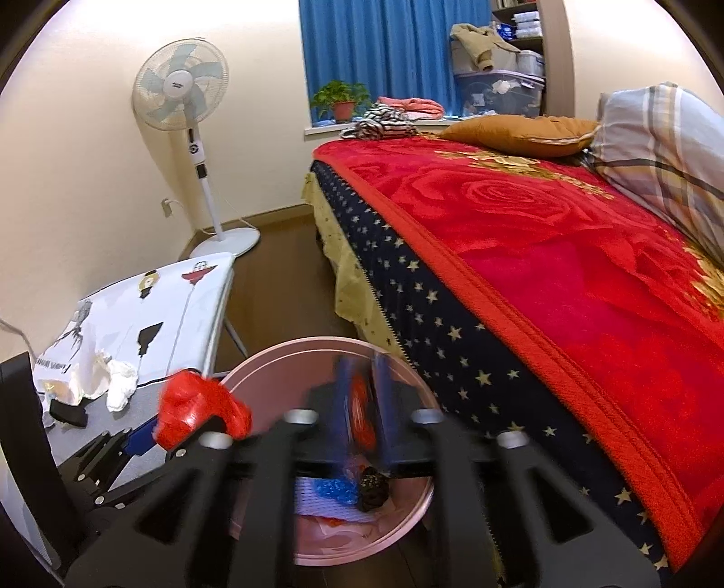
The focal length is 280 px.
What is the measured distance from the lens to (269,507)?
0.145ft

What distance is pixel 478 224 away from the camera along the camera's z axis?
0.760 feet

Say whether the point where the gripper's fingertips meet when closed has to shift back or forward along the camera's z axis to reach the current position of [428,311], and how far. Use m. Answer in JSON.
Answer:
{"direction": "forward", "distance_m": 0.089}

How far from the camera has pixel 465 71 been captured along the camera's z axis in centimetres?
152.4

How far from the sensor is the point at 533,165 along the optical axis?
459 millimetres

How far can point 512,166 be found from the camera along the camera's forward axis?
452 mm

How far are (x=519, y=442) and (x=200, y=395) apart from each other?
18.7 centimetres

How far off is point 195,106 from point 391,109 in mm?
840

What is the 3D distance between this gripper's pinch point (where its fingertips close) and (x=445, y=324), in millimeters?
92

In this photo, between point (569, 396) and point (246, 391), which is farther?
point (246, 391)

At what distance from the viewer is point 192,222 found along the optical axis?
133.5cm

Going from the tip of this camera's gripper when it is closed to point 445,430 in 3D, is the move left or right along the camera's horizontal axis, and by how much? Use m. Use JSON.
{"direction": "right", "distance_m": 0.023}

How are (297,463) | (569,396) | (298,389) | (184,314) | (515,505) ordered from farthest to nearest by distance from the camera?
(184,314), (298,389), (569,396), (297,463), (515,505)

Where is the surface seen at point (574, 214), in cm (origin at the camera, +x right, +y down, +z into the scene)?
(24.6, -9.5, 24.1)

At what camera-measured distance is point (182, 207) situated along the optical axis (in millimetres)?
1216

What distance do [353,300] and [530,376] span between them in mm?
359

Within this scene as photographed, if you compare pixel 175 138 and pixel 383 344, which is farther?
pixel 175 138

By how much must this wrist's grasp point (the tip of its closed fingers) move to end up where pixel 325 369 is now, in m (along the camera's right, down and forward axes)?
(-0.046, 0.053, 0.203)

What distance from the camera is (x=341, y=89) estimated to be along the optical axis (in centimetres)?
132.6

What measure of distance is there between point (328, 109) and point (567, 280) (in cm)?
177.5

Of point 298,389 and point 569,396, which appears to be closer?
point 569,396

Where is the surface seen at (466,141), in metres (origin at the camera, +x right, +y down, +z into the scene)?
(0.318, -0.469, 0.702)

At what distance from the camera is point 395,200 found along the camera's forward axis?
0.313 meters

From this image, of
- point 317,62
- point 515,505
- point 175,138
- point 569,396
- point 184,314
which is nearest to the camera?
point 515,505

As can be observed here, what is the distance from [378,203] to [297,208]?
130.1 centimetres

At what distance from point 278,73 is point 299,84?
0.128 meters

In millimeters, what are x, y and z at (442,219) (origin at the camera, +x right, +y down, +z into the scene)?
(78, -74, 252)
